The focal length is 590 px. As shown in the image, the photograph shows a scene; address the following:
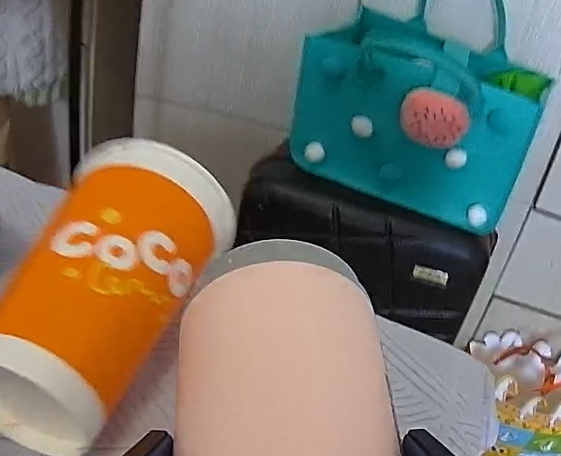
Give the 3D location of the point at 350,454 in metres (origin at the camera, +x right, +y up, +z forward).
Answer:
(0.014, -0.045, 0.113)

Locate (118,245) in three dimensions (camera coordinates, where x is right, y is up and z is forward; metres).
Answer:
(-0.066, -0.006, 0.237)

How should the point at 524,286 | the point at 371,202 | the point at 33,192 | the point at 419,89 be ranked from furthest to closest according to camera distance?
the point at 524,286 → the point at 371,202 → the point at 419,89 → the point at 33,192

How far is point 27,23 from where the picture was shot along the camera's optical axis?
3.137 feet

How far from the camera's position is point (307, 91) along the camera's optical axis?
72.8 centimetres

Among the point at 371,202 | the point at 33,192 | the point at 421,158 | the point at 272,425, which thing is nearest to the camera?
the point at 272,425

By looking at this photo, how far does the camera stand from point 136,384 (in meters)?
0.261

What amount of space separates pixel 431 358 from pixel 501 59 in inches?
22.98

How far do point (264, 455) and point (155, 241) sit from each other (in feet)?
0.491

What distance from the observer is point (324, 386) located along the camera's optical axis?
12.3 cm

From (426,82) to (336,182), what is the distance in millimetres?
194

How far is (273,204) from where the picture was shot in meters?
0.792

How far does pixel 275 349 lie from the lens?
0.131 meters

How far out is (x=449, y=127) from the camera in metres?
0.662

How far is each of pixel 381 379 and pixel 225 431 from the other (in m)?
0.038

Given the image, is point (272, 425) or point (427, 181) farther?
point (427, 181)

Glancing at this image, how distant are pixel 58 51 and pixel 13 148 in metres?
0.236

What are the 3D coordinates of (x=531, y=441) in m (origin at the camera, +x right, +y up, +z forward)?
(0.451, -0.368, 0.946)

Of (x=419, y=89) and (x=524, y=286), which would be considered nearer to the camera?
(x=419, y=89)

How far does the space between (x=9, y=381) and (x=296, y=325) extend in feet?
0.402

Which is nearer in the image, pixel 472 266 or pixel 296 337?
pixel 296 337

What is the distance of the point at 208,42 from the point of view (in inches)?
36.17

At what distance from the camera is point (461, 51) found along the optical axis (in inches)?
27.36
